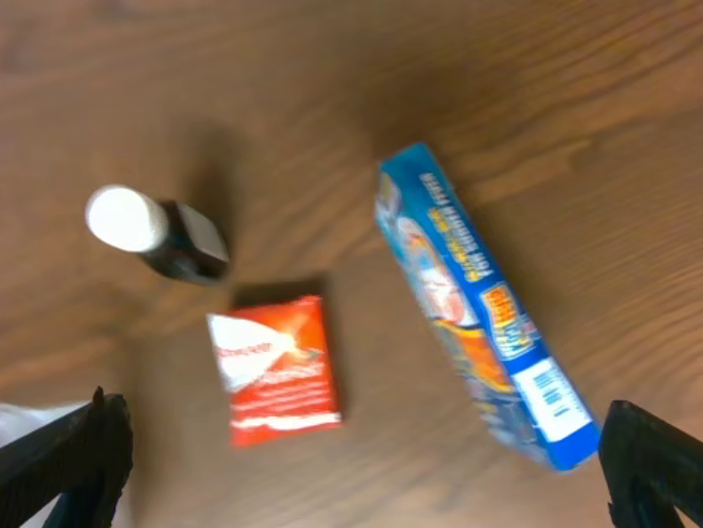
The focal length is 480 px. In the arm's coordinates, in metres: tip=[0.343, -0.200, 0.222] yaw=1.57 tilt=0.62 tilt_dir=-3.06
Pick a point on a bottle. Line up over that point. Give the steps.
Bottle: at (158, 229)
Going straight down, the gripper lands at: (386, 379)
Offset right in the image ≈ -0.119 m
Offset up in the image ≈ 0.080 m
Image right, in the arm's axes = (cos(yaw), sin(yaw)) = (cos(1.57), sin(1.57)) = (0.001, 1.000)
Image up, in the arm's axes = (-sin(yaw), cos(yaw)) = (-1.000, 0.001)
Move = offset right × image right + offset up × image up = -0.119 × (0.001, 1.000) + 0.080 × (-1.000, 0.001) = (-0.080, -0.119) m
Goal = tip + move = (0.343, -0.200) + (-0.080, -0.119) = (0.263, -0.319) m
Length of the move = √((-0.080)² + (-0.119)²) = 0.143 m
Already lined up (within 0.02 m)? 0.143 ≥ 0.02, so no
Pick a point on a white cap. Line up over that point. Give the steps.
White cap: at (126, 219)
Going straight down, the gripper lands at: (386, 379)
Offset right in the image ≈ -0.130 m
Offset up in the image ≈ 0.083 m
Image right, in the arm's axes = (cos(yaw), sin(yaw)) = (cos(1.57), sin(1.57)) = (0.001, 1.000)
Image up, in the arm's axes = (-sin(yaw), cos(yaw)) = (-1.000, 0.001)
Move = offset right × image right + offset up × image up = -0.130 × (0.001, 1.000) + 0.083 × (-1.000, 0.001) = (-0.083, -0.130) m
Goal = tip + move = (0.343, -0.200) + (-0.083, -0.130) = (0.260, -0.330) m
Length of the move = √((-0.083)² + (-0.130)²) = 0.154 m
Already lined up (within 0.02 m)? 0.154 ≥ 0.02, so no
